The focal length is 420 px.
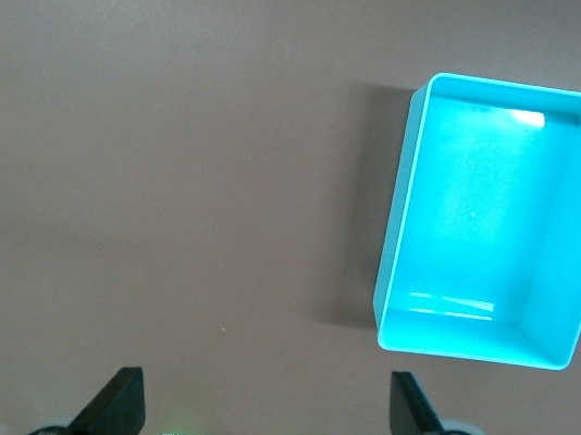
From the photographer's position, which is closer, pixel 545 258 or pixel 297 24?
pixel 297 24

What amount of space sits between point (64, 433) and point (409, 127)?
483 mm

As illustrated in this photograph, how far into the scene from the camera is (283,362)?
61.8cm

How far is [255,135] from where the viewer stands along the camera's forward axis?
0.55 metres

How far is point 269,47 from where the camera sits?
0.53 metres

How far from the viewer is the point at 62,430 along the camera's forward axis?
4.32 inches

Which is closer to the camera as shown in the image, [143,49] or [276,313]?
[143,49]

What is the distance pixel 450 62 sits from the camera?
52.3 centimetres

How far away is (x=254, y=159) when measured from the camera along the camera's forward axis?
0.56 m

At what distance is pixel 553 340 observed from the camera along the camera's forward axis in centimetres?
50.8

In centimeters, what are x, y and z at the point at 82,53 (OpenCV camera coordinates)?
(-26.1, -20.5, 53.2)

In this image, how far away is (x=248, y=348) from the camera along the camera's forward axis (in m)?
0.61

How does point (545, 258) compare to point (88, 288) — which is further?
point (88, 288)

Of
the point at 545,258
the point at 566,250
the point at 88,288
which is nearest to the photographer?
the point at 566,250

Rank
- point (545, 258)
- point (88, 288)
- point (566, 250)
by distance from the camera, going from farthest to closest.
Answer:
1. point (88, 288)
2. point (545, 258)
3. point (566, 250)

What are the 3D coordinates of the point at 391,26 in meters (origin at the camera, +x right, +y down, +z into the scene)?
(0.123, -0.234, 0.516)

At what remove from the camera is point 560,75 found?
1.713 feet

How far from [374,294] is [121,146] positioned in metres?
0.39

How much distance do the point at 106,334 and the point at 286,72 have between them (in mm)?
450

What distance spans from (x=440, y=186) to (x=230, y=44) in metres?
0.32

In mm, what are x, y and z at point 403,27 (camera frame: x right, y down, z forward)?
(138, -233, 516)

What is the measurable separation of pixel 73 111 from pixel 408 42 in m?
0.43

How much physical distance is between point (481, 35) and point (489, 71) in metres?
0.04
